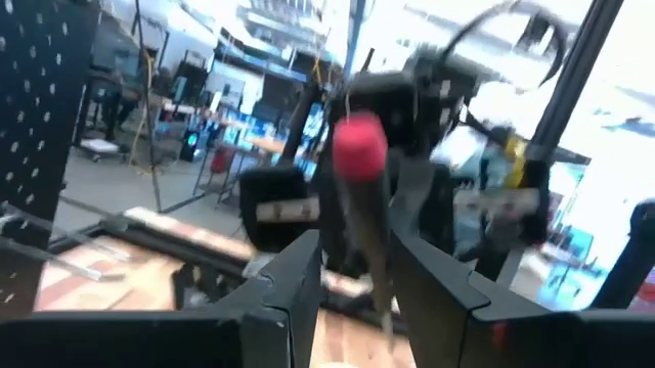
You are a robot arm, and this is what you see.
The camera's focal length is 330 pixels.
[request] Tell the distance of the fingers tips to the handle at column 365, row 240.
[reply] 4 mm
